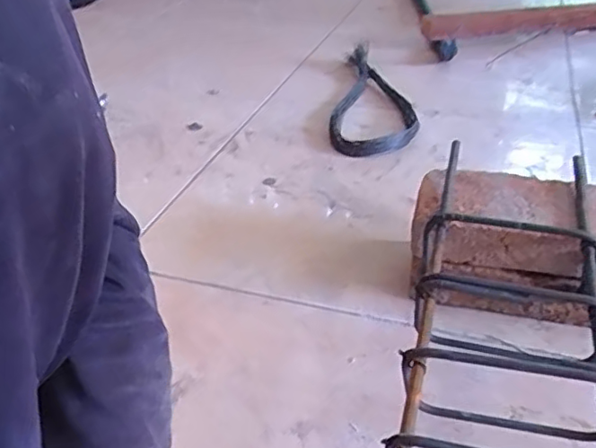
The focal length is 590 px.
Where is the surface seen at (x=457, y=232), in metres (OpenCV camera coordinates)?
(0.145, 0.007, 0.547)

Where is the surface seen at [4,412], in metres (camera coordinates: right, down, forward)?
(-0.095, 0.061, 0.191)

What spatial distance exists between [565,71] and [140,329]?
102.0cm

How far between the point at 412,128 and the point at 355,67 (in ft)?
0.882

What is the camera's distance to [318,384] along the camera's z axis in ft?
1.704

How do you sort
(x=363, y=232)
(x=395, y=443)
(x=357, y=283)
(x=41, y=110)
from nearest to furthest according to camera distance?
(x=41, y=110) < (x=395, y=443) < (x=357, y=283) < (x=363, y=232)

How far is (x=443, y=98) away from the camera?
1102mm

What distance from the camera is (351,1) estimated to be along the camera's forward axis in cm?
152.0

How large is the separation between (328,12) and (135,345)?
1.365 m

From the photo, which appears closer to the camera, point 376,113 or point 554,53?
point 376,113

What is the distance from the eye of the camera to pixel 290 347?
0.555 metres

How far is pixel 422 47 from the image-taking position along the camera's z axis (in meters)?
1.246

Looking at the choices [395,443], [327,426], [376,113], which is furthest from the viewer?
[376,113]

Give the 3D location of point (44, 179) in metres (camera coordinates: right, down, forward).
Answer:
(-0.069, -0.012, 0.160)

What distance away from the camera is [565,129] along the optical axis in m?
0.925

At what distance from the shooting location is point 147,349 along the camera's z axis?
30.2cm

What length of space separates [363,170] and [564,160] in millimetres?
287

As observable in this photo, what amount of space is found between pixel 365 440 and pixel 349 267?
0.227 meters

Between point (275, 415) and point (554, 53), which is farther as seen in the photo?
point (554, 53)

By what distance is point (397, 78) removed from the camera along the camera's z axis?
3.963 feet

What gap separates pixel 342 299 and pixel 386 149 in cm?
31.6

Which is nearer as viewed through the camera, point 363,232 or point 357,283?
point 357,283

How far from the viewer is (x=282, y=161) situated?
84.4 centimetres
